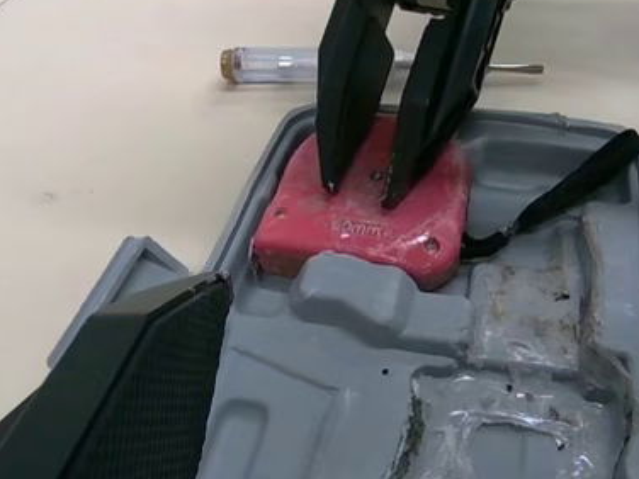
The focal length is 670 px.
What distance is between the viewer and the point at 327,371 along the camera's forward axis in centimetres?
17.2

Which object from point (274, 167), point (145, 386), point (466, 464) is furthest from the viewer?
point (274, 167)

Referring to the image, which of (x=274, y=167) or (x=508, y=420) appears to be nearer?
(x=508, y=420)

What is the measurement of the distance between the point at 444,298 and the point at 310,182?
5.3cm

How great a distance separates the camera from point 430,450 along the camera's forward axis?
0.514 ft

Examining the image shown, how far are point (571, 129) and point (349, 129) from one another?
0.072 meters

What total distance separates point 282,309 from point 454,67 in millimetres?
82

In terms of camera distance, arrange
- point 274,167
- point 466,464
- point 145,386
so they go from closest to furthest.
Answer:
point 145,386, point 466,464, point 274,167

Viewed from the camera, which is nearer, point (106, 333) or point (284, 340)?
point (106, 333)

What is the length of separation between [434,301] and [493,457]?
0.139 feet

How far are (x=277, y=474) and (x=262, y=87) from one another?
0.173 meters

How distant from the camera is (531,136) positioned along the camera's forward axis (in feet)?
0.680

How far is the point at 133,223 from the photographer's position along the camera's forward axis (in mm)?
238

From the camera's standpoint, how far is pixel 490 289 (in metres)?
0.181

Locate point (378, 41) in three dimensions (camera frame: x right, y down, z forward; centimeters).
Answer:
(1.8, -6.1, 20.4)

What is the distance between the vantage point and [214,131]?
0.877ft

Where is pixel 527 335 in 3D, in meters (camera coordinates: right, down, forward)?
(0.054, 0.025, 0.170)

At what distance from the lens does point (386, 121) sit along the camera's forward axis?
215mm

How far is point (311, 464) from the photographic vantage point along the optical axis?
0.156 meters

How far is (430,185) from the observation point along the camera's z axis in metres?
0.192

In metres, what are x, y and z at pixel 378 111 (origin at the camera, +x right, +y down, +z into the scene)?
(0.019, -0.043, 0.223)

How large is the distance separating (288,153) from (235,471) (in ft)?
0.331

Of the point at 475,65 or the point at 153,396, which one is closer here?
the point at 153,396
